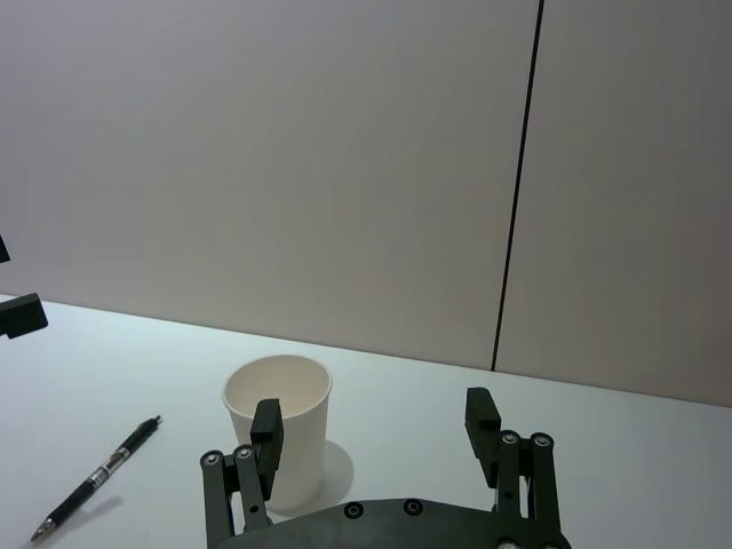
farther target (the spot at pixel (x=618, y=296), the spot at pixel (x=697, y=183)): the spot at pixel (x=618, y=296)
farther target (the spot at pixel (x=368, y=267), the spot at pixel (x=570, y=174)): the spot at pixel (x=368, y=267)
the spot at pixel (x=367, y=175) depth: 51.9 cm
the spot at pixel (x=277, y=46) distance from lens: 48.7 cm
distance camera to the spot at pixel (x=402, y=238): 54.0 cm
